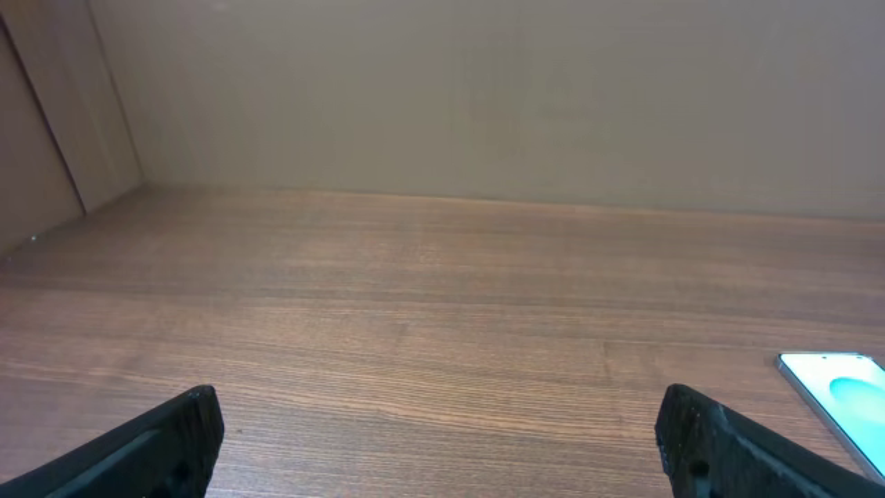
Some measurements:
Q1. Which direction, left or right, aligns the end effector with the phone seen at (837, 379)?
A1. right

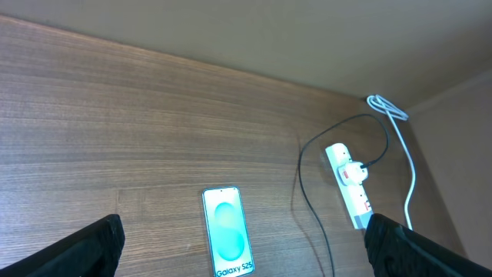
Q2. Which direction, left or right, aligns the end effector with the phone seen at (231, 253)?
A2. left

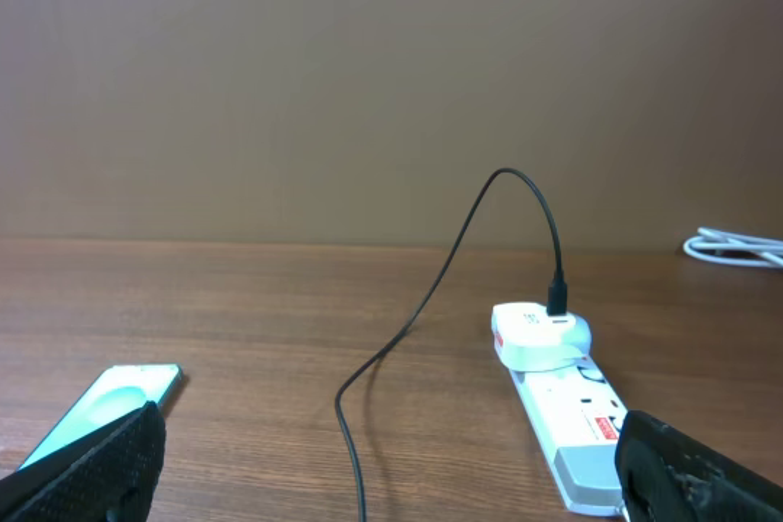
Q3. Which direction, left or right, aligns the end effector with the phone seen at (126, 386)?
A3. left

